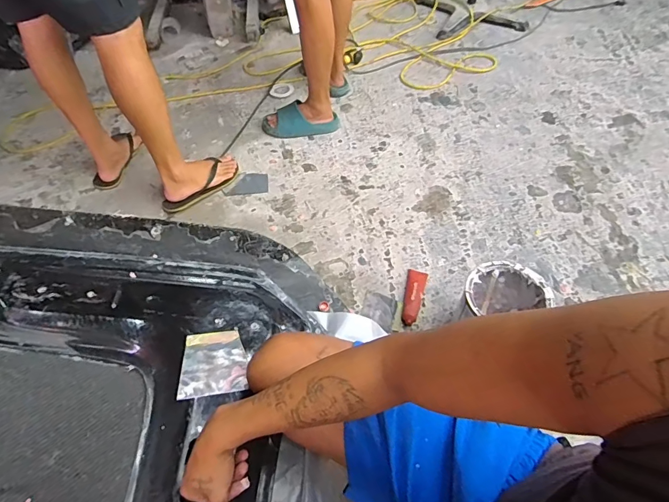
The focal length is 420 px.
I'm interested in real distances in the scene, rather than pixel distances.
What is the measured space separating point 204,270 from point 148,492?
35.4 centimetres

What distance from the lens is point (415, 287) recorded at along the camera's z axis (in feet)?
3.455

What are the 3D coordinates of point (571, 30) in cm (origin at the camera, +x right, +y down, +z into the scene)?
(96.7, -90.3, 178.3)

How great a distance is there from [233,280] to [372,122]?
941mm

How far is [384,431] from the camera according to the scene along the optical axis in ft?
1.678

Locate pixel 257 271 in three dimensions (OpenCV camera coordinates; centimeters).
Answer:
(-14.4, 3.9, 76.8)

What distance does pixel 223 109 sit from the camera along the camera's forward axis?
1.563 metres

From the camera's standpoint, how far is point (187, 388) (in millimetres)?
595

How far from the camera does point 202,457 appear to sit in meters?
0.481

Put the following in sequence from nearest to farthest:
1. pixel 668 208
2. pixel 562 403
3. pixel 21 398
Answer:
pixel 562 403
pixel 21 398
pixel 668 208

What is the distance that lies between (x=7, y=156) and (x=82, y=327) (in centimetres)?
116.7

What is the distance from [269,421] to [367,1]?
2052 millimetres

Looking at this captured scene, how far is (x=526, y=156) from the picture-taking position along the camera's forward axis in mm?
1357

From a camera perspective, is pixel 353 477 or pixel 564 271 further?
pixel 564 271

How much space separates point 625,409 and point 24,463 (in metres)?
0.696

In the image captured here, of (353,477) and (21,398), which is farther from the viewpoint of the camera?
(21,398)

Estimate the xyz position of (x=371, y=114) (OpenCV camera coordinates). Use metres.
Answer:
(0.129, -0.488, 1.512)

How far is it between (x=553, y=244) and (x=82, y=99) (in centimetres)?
136.0

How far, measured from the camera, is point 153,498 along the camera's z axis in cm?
52.0

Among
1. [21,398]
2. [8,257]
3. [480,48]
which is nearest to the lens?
[21,398]

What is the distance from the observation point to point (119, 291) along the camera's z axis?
660 mm

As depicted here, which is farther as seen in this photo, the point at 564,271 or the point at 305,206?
the point at 305,206

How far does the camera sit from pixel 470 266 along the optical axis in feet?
3.659
